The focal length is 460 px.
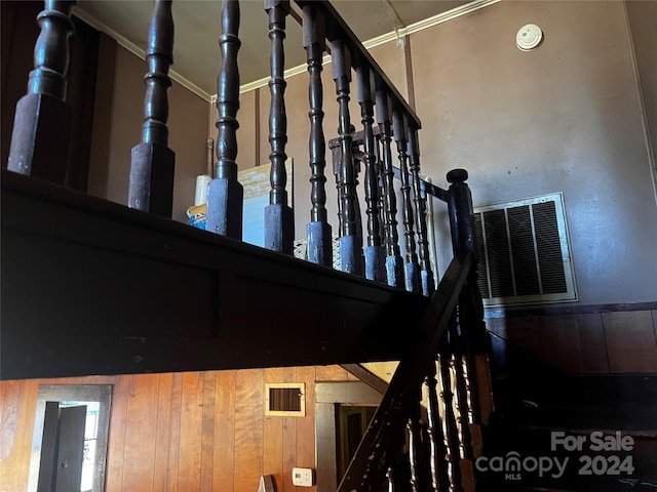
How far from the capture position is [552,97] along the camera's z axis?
2.75 m

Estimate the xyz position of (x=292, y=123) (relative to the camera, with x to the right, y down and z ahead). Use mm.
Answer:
(-298, -1003, 3729)

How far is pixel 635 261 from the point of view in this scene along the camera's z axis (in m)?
2.40

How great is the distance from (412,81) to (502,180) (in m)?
1.02

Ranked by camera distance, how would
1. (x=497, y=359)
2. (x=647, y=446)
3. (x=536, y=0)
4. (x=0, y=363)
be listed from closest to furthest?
(x=0, y=363) < (x=647, y=446) < (x=497, y=359) < (x=536, y=0)

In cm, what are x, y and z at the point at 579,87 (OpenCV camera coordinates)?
(148, -93, 268)

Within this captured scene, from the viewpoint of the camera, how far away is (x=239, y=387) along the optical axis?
9.13 feet

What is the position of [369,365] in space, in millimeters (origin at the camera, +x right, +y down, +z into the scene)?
(193, 570, 2176)

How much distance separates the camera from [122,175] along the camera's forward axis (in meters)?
3.37

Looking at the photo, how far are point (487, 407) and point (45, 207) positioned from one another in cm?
156

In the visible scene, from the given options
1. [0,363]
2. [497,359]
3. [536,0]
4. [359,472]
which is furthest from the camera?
[536,0]

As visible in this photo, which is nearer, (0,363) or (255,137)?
(0,363)

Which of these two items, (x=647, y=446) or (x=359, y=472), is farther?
(x=647, y=446)

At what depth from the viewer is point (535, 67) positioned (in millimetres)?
2834

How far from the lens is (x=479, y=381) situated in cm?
166

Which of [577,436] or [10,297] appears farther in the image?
[577,436]

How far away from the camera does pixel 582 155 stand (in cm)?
261

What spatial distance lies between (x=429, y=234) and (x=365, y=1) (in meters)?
1.64

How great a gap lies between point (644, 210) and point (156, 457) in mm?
3211

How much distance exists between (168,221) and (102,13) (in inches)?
129

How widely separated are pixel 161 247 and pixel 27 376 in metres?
0.23

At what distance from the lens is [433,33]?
10.6ft

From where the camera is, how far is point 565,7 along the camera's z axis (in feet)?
9.13
